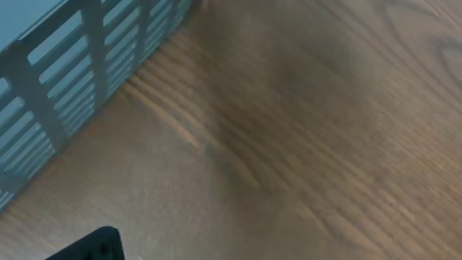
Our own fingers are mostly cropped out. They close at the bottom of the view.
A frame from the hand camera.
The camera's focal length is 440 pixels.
the 3d offset from hand to the grey slatted plastic basket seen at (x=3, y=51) in hand frame
[inches]
Answer: left 2.8 in, then up 1.4 in, then forward 1.2 in
